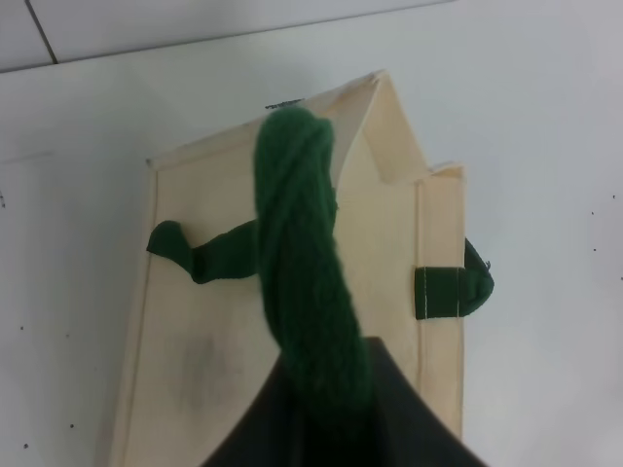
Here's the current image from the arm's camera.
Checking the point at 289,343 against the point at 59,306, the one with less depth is the point at 289,343.
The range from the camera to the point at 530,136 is 564 millimeters.
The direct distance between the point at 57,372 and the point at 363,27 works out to 398 millimeters.
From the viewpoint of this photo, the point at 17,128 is 485 millimeters away.
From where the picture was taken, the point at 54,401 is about 448 millimeters away.
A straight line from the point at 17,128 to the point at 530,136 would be 453 millimeters long.
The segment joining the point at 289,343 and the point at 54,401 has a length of 419 millimeters.
